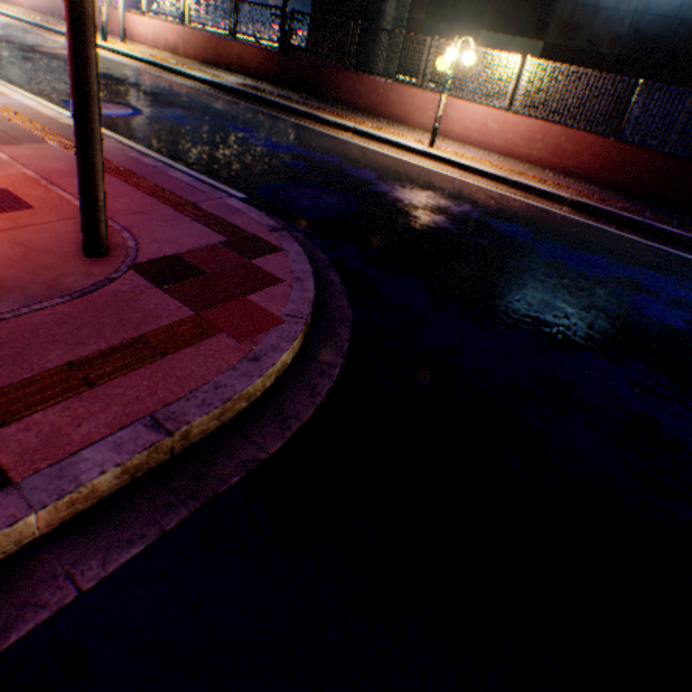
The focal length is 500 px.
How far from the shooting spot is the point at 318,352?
13.8 feet

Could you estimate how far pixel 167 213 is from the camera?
5545 millimetres

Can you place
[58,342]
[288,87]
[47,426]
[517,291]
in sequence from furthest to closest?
[288,87], [517,291], [58,342], [47,426]

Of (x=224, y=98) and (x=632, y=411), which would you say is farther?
(x=224, y=98)

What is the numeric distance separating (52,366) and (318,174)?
6.38 m

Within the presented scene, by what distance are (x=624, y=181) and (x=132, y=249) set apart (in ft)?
34.1

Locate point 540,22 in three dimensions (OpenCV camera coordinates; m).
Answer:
(8.21, -13.65, 19.40)

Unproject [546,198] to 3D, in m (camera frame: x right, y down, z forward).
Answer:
(4.10, -3.04, 9.81)

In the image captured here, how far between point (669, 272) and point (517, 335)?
4134 millimetres

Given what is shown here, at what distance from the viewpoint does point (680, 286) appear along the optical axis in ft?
23.1

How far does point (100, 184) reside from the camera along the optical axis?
4.11m

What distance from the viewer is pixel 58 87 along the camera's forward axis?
10857 millimetres

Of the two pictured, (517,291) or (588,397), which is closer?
(588,397)

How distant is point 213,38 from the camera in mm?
16114

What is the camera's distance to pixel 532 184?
9.98 m

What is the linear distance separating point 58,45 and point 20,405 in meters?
18.9

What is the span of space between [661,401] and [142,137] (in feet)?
29.0

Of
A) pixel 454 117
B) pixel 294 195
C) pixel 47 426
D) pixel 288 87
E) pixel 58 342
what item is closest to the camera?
pixel 47 426

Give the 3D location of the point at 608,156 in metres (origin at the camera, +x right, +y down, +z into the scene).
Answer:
(5.82, -4.22, 10.50)

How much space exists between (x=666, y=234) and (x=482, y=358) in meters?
6.59

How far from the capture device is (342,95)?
13.9 m

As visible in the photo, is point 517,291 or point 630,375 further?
point 517,291

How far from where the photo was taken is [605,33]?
59.8 ft
